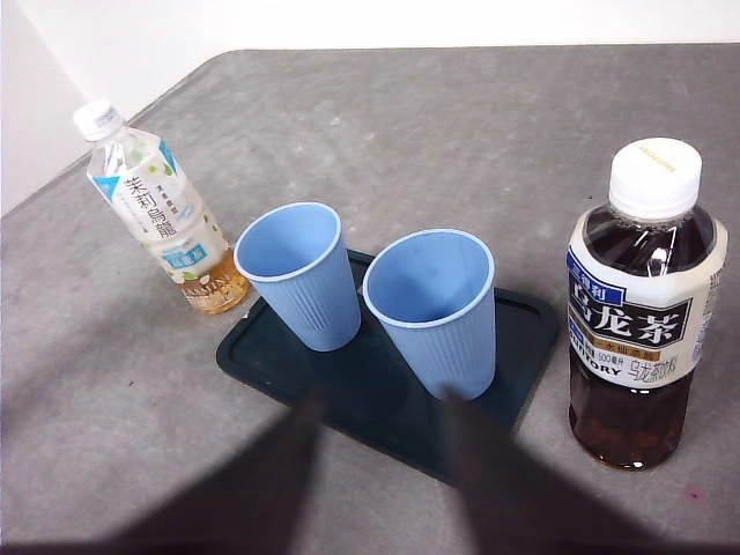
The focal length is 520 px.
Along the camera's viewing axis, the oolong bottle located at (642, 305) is 0.217m out.
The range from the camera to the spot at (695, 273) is 0.207m.
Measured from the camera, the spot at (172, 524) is 0.070m away.
